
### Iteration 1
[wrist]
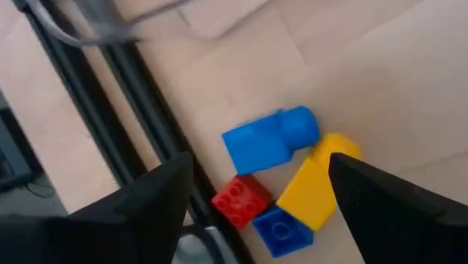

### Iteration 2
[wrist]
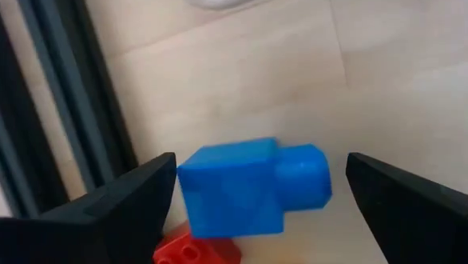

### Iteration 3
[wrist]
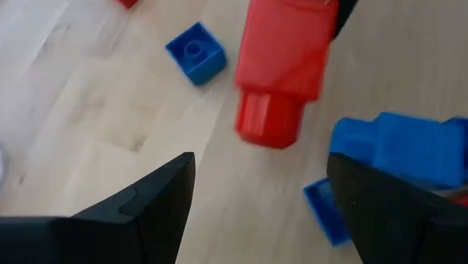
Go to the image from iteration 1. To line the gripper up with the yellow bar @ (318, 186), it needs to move 4 cm to the right.
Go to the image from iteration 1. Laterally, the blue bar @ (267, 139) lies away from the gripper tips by 1 cm to the right.
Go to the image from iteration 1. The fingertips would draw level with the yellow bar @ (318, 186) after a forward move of 4 cm.
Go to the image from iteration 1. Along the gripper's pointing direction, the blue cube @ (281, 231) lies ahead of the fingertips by 5 cm.
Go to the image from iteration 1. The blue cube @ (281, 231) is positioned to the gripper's right.
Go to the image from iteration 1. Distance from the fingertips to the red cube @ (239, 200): 9 cm.
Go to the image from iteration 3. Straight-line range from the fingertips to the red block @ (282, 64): 4 cm.
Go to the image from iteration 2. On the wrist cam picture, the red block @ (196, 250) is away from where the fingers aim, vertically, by 4 cm down.
